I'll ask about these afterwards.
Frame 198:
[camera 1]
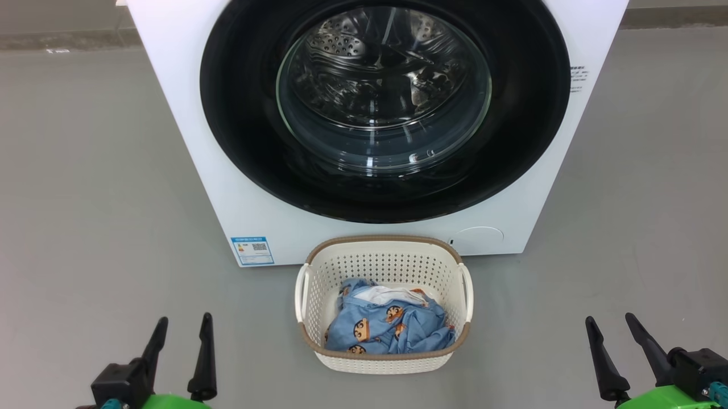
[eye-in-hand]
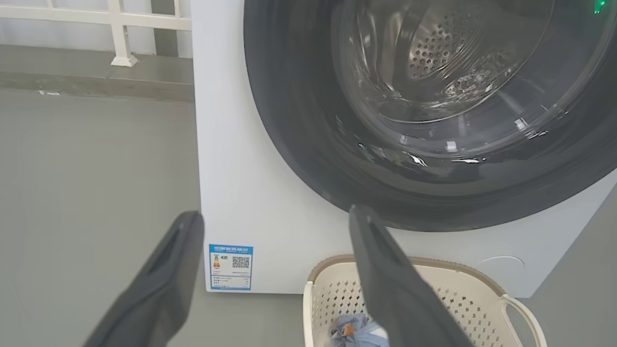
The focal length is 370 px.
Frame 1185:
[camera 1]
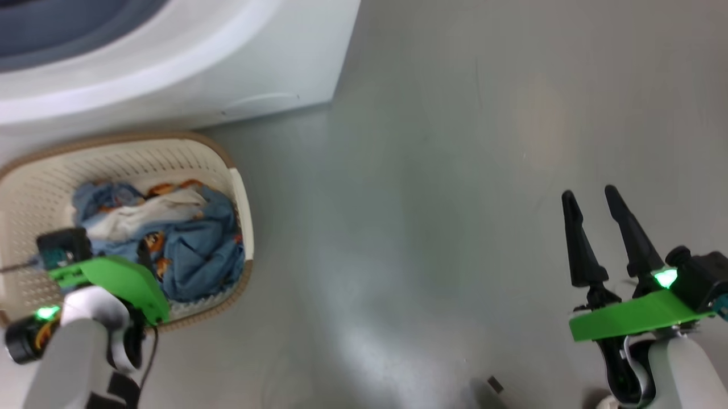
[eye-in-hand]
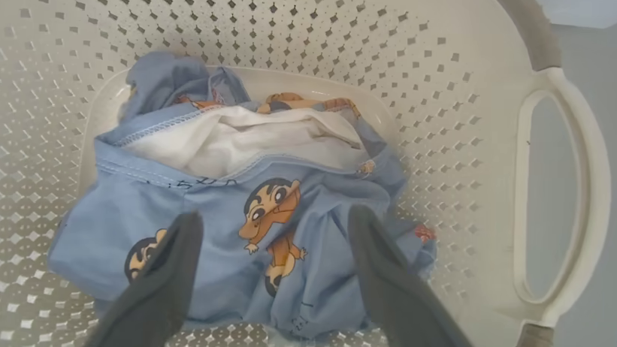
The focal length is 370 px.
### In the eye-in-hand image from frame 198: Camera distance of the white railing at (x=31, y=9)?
33.9 inches

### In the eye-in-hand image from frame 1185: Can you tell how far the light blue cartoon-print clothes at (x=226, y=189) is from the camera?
7.3 inches

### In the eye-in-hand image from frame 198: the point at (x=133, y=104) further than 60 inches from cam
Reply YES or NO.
NO

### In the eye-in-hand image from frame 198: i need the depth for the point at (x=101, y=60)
38.6 inches

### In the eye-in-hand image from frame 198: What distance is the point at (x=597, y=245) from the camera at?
32.9 inches

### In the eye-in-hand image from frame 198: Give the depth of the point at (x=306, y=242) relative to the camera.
20.6 inches

